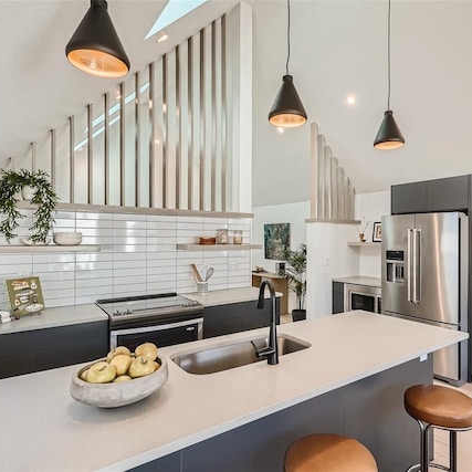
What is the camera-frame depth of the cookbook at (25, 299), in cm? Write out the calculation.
Opposite edges: (21, 277), (29, 314)
True span parallel to the image plane ~ 29.0 cm
Apparent span = sqrt((29 - 21)**2 + (314 - 277)**2) = 38 px
Focal length ~ 340 px
Depth = focal length * true span / apparent span = 340 * 29.0 / 38 = 259.5 cm
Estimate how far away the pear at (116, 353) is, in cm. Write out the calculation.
Opposite edges: (106, 358), (130, 350)
True span parallel to the image plane ~ 9.4 cm
Apparent span = sqrt((130 - 106)**2 + (358 - 350)**2) = 25 px
Depth = focal length * true span / apparent span = 340 * 9.4 / 25 = 127.8 cm
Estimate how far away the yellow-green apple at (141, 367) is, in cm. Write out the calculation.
Opposite edges: (129, 366), (158, 366)
True span parallel to the image plane ~ 10.1 cm
Apparent span = 158 - 129 = 29 px
Depth = focal length * true span / apparent span = 340 * 10.1 / 29 = 118.4 cm
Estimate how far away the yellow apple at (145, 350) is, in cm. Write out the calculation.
Opposite edges: (134, 351), (157, 351)
True span parallel to the image plane ~ 9.2 cm
Apparent span = 157 - 134 = 23 px
Depth = focal length * true span / apparent span = 340 * 9.2 / 23 = 136.0 cm
